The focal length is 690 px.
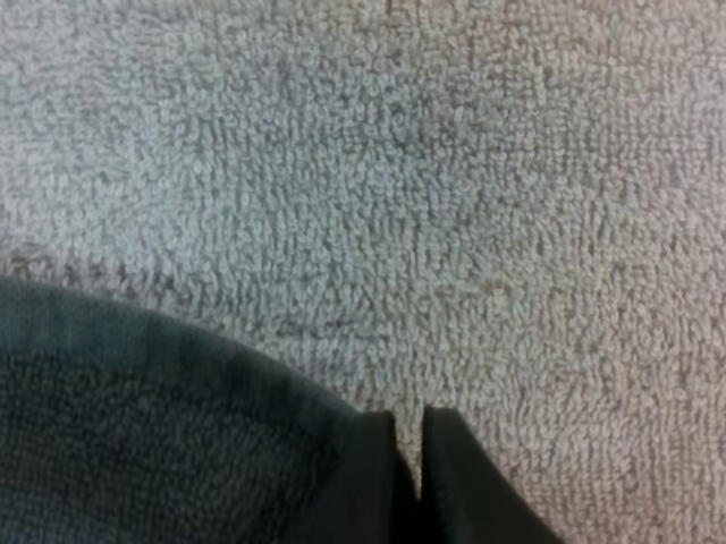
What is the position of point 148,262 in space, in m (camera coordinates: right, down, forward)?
(-0.044, -0.004, 0.138)

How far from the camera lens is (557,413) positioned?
0.153 meters

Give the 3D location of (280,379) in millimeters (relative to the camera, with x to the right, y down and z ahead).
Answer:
(-18, 20, 141)

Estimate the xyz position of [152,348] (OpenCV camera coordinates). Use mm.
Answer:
(-44, 13, 139)

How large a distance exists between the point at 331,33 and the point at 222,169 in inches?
1.36

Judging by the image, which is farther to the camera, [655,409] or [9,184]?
[655,409]

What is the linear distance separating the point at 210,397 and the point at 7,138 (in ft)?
0.206

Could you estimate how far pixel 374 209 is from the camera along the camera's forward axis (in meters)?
0.143

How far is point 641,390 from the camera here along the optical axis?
0.155 meters

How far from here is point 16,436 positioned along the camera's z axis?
0.448 ft

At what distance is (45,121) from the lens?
0.435ft

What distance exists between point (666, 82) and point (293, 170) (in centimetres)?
8.1

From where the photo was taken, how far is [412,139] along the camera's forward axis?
0.466ft

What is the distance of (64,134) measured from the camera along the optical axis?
0.437 ft

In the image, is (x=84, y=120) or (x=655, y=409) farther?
(x=655, y=409)

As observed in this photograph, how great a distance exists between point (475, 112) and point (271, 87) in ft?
0.137

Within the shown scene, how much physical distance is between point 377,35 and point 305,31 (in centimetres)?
1.4

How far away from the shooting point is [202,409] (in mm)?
140

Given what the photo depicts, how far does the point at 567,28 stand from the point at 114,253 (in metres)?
0.103

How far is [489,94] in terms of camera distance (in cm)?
14.3
